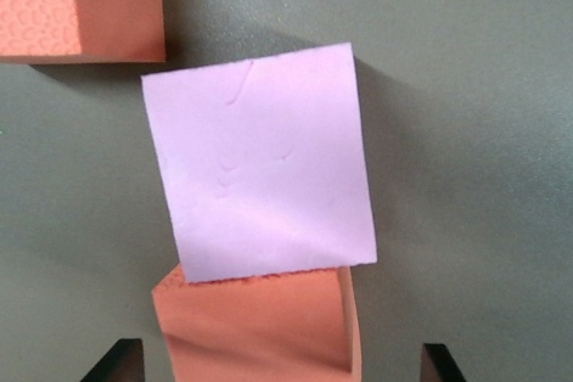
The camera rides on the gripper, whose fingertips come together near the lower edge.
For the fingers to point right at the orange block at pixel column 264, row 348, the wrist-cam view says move up.
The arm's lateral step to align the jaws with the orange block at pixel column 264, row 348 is 0.005 m left.
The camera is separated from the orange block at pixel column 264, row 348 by 0.149 m.
